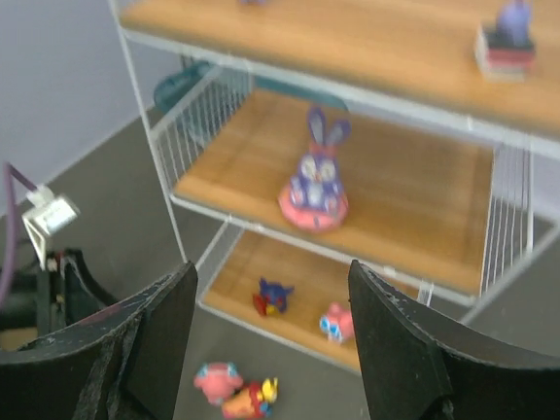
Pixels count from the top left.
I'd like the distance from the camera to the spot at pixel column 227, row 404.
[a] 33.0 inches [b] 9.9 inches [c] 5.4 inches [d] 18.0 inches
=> d
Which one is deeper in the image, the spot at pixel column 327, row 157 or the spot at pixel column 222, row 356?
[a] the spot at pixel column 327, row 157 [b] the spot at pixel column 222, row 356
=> b
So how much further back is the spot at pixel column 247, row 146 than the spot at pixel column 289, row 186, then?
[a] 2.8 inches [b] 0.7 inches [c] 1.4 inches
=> a
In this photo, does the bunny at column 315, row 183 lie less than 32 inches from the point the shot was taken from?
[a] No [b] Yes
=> b
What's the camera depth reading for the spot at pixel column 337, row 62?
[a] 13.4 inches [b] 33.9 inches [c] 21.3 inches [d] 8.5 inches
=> d
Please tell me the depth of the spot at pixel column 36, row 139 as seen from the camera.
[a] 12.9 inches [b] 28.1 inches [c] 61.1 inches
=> b
